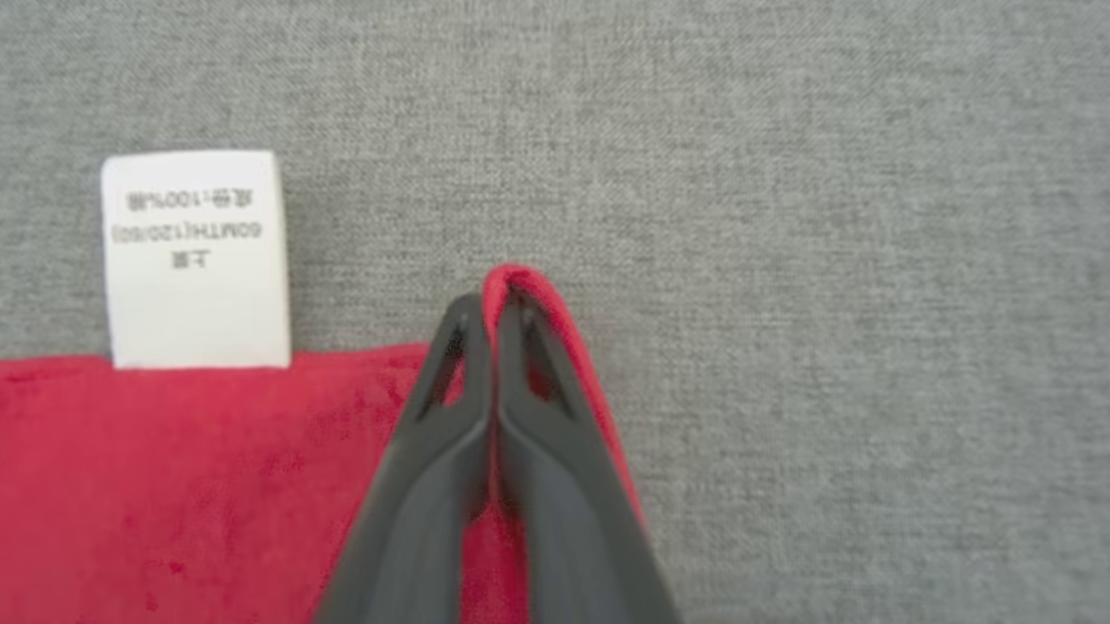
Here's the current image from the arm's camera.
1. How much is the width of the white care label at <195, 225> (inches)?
Side to side, the width of the white care label at <195, 225> is about 1.0 in.
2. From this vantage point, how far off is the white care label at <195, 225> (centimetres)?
Seen from the camera, the white care label at <195, 225> lies at a depth of 10.0 cm.
